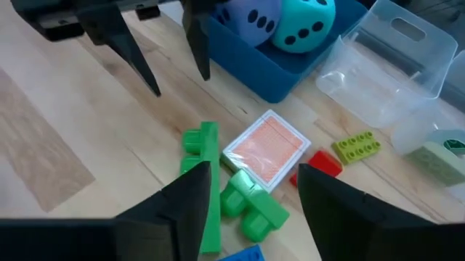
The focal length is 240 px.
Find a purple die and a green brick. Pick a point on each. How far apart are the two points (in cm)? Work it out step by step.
Purple die: pixel (251, 17), depth ≈ 30.3 cm
Green brick: pixel (356, 148), depth ≈ 30.9 cm
Gap in the image plane ≈ 21.9 cm
Depth gap = 30.9 - 30.3 = 0.6 cm
Straight-line distance = √(gap in the image plane² + depth gap²) = √(21.9² + 0.6²) = 21.9 cm
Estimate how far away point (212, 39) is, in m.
0.32
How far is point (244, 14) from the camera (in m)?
0.30
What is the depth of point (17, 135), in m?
0.24
